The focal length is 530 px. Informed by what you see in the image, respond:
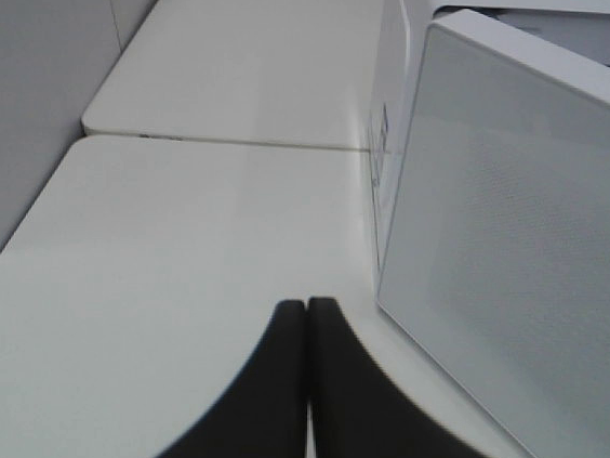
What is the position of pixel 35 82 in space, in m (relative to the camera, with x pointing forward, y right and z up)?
(0.550, -0.277, 0.150)

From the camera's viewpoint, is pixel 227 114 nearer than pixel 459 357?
No

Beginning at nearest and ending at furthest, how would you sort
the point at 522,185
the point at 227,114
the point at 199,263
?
the point at 522,185 < the point at 199,263 < the point at 227,114

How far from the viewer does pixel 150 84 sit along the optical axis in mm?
740

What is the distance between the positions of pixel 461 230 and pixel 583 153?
0.100 meters

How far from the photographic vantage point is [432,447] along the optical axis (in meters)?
0.066

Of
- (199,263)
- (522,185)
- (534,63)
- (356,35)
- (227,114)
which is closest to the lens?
(534,63)

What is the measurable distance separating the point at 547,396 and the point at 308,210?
0.289m

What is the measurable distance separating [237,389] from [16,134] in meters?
0.527

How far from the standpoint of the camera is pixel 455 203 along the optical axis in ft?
1.097

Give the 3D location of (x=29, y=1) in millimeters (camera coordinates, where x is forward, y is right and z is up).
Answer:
(526, -272, 225)

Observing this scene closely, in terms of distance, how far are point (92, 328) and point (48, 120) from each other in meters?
0.270

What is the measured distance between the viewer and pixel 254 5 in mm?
953

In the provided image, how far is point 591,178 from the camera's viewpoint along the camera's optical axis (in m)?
0.253

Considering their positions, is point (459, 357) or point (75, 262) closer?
point (459, 357)

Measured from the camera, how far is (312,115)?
2.254 feet

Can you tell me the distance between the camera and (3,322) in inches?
17.57

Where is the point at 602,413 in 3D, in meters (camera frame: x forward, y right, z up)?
(0.302, 0.165, -0.102)

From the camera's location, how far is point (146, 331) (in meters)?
0.439

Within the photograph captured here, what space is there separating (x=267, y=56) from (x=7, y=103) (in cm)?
40.4

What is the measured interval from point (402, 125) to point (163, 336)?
0.824 feet

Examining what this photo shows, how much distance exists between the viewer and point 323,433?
0.248ft

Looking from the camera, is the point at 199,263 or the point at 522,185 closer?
the point at 522,185
